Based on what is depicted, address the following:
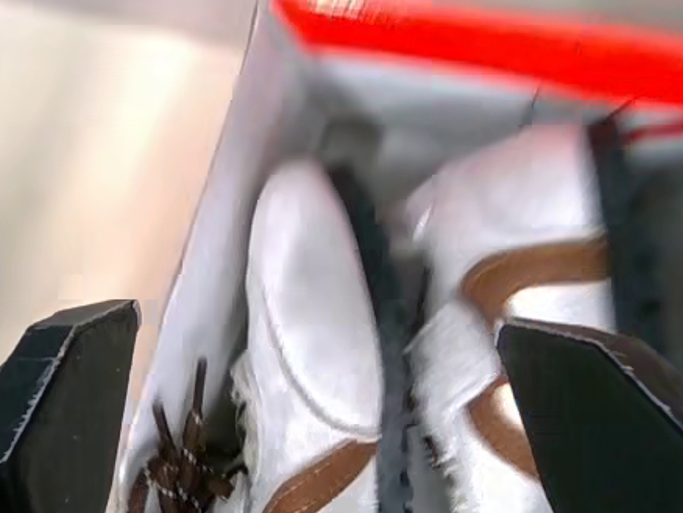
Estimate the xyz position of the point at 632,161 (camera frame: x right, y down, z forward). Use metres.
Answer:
(0.071, -0.023, 0.162)

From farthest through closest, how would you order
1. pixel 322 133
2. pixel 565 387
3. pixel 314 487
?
pixel 322 133
pixel 314 487
pixel 565 387

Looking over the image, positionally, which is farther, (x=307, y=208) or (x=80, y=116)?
(x=80, y=116)

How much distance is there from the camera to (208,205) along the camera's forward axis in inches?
6.29

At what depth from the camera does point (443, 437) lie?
0.505ft

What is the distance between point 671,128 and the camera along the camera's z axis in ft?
0.555

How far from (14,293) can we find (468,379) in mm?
189

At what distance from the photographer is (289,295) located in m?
0.156

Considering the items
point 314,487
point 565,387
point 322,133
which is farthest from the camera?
point 322,133

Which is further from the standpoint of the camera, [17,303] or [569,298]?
[17,303]

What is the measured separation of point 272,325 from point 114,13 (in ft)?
0.574

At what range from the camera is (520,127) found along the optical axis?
188 millimetres

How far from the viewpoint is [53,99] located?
256 mm

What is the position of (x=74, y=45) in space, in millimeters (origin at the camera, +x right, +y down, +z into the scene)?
(-113, -90, 258)

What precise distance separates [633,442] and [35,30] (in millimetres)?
278

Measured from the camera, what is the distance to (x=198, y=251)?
0.522 feet

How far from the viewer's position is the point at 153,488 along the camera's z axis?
0.519ft

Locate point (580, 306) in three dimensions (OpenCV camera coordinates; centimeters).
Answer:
(5.5, 1.2, 15.0)

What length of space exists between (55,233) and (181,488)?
0.438ft

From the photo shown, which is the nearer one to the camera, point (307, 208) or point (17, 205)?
point (307, 208)

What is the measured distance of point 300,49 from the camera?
178mm

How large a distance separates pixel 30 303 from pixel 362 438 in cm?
16.2
